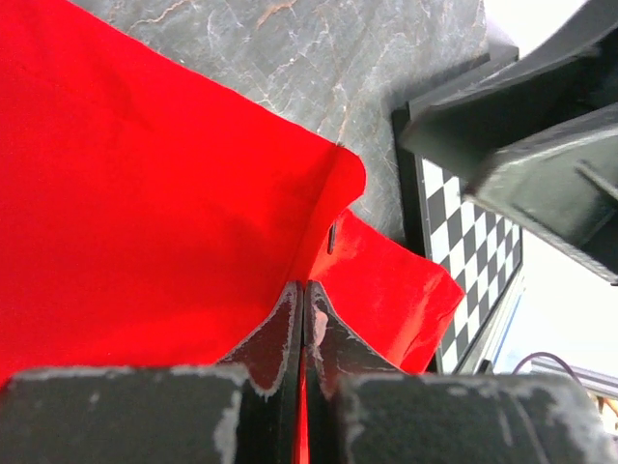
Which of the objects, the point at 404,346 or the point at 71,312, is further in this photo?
the point at 404,346

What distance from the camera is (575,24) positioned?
15.9 centimetres

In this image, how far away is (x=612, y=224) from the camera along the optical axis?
14.8 centimetres

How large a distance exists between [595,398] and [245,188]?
84.5 cm

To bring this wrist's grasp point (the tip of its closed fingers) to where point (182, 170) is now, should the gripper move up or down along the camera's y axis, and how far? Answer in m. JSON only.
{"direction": "up", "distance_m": 0.044}

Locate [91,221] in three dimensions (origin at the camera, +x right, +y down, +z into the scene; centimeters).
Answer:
(-8.1, -0.4, 15.4)

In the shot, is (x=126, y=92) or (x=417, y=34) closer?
(x=126, y=92)

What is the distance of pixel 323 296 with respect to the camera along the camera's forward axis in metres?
0.122

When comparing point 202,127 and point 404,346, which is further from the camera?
point 404,346

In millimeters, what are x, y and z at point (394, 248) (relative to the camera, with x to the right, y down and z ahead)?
(63, 12, 308)

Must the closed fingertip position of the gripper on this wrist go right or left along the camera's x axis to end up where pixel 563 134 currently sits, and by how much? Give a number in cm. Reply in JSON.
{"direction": "right", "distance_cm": 7.2}

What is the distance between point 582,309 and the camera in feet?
2.388

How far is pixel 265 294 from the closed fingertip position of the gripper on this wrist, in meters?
0.034

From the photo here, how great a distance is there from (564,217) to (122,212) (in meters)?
0.156

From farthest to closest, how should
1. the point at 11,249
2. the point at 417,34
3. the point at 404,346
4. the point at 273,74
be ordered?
the point at 417,34 > the point at 404,346 > the point at 273,74 > the point at 11,249

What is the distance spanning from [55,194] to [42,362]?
60mm

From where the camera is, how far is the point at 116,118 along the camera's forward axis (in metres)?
0.156

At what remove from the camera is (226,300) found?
178 millimetres

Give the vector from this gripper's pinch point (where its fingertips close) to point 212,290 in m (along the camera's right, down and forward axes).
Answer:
(-0.039, 0.006, 0.027)

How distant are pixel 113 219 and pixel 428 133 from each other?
0.119 meters

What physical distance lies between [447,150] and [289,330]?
8.9 cm

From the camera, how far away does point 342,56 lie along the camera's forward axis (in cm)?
28.5

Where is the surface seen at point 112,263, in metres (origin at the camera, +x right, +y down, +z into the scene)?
(-0.075, 0.012, 0.159)

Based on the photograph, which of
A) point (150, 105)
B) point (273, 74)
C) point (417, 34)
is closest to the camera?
point (150, 105)

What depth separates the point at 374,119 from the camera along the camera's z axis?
323mm

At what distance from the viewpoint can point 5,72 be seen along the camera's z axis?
13.6cm

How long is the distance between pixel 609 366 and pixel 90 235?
90.4 centimetres
